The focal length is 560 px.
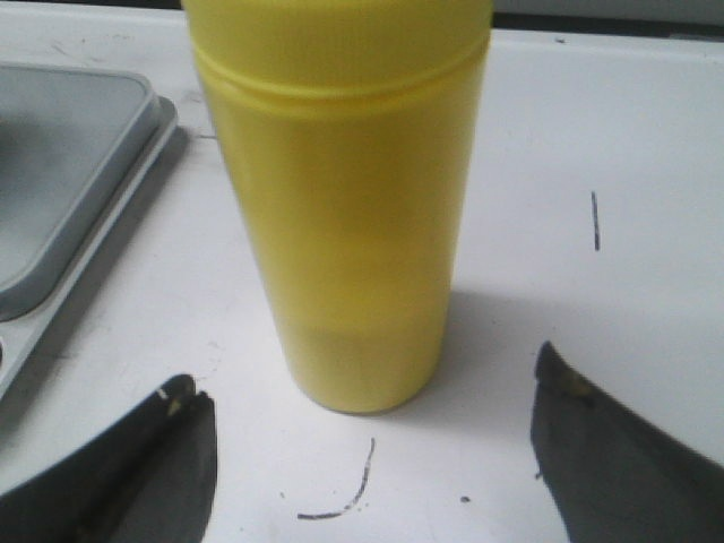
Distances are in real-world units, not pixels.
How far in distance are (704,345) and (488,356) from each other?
84 millimetres

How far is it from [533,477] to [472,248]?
102mm

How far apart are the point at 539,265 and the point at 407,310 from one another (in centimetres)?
10.9

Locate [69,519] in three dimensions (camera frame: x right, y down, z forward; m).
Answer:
(-0.034, 0.031, 0.066)

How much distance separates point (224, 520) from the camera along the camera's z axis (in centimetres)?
18.5

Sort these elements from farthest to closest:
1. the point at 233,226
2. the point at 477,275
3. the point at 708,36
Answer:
1. the point at 708,36
2. the point at 233,226
3. the point at 477,275

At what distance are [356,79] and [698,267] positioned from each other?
21.0 centimetres

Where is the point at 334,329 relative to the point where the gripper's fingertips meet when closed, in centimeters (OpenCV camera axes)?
(-1.0, -1.1, 4.5)

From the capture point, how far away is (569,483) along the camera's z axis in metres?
0.10

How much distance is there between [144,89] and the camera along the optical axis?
0.28m

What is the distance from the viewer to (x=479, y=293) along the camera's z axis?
239 millimetres

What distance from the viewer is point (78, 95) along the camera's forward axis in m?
0.28

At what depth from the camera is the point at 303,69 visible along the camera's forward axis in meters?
0.10

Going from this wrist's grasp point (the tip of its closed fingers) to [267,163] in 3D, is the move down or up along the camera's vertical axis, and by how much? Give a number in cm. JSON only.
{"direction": "up", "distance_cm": 5.1}

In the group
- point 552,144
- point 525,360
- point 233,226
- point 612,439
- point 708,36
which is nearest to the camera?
point 612,439

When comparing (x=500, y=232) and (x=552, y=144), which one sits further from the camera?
(x=552, y=144)

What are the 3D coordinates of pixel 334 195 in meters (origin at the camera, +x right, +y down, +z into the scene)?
(-0.005, -0.013, 0.117)

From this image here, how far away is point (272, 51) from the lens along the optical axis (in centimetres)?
9.5

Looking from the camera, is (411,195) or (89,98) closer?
(411,195)

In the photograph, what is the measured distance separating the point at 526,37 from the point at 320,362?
27.8cm

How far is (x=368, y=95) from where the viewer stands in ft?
0.33

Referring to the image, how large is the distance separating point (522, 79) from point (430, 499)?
248mm

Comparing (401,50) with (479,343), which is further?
(479,343)

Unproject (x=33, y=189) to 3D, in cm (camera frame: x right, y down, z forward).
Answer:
(-13.8, -2.9, 23.9)

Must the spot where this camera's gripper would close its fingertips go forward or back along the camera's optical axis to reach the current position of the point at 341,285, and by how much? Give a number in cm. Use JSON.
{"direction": "forward", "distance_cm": 2.6}

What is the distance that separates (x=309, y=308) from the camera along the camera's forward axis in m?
0.15

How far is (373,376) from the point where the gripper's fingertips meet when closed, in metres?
0.07
